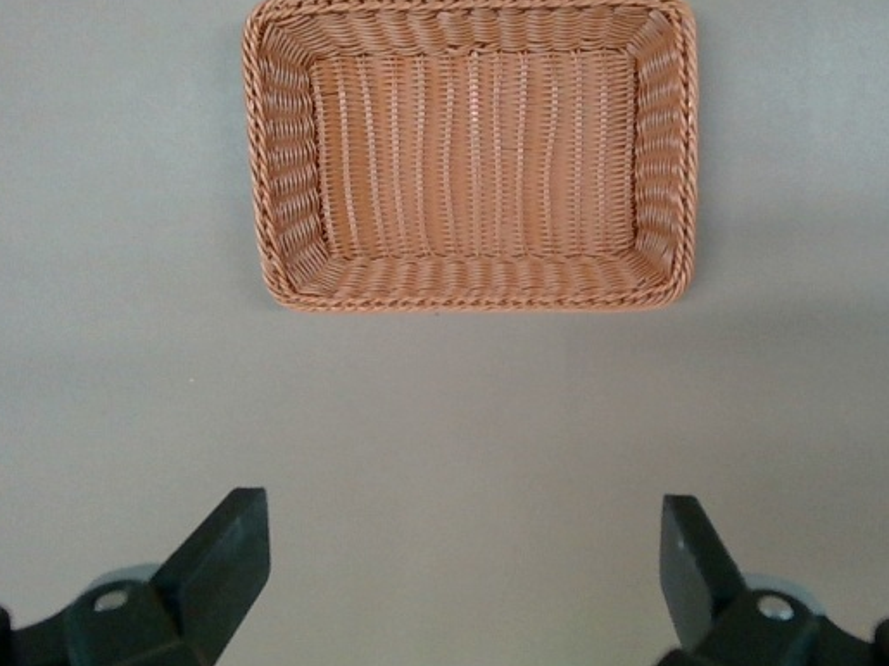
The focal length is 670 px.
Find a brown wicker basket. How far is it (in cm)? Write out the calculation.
Position in the image: (470, 11)
Edge pixels: (249, 150), (698, 147)
Span in the image = sqrt((698 - 249)^2 + (150 - 147)^2) = 449 px
Physical span ≈ 34.6 cm
Depth = focal length * physical span / span in the image = 670 * 34.6 / 449 = 51.6 cm
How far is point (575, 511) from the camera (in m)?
0.633
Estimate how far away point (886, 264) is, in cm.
58.9
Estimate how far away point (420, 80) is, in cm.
56.3
